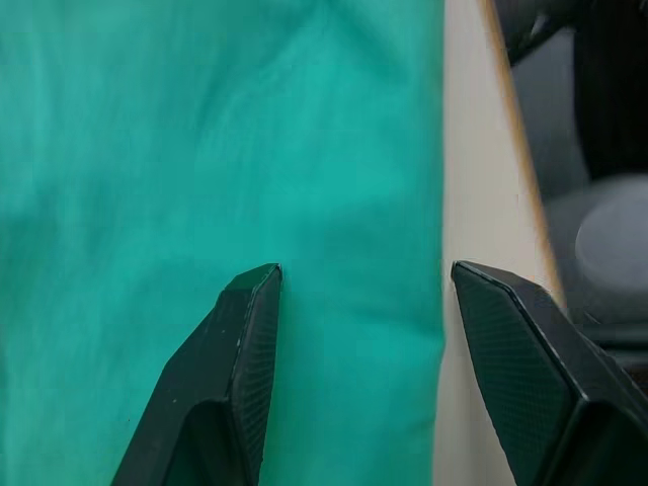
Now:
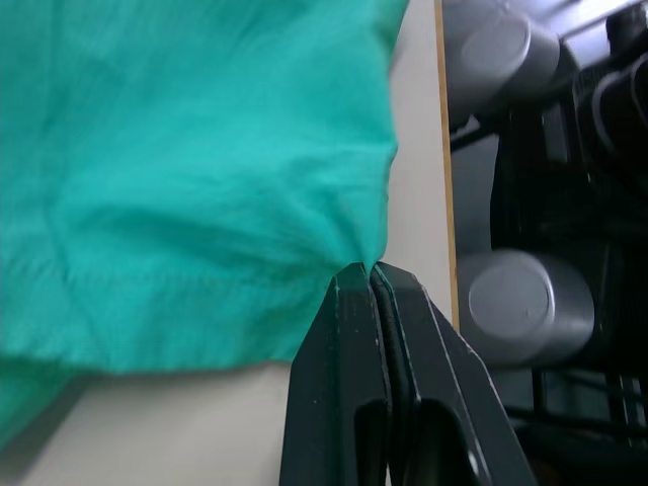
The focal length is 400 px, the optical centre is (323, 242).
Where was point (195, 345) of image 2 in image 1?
hidden
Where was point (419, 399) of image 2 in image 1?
on the gripper
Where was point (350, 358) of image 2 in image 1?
on the gripper
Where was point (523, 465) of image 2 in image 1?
on the gripper
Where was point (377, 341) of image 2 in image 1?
on the gripper
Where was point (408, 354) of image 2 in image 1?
on the gripper
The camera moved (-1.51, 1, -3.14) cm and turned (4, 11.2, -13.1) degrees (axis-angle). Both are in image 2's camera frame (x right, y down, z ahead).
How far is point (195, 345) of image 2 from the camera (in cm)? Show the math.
In image 1: hidden, so can't triangulate
Depth ≈ 10.5 cm
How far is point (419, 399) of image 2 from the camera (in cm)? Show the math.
In image 1: it moves with the camera, so can't triangulate
Depth ≈ 5.7 cm
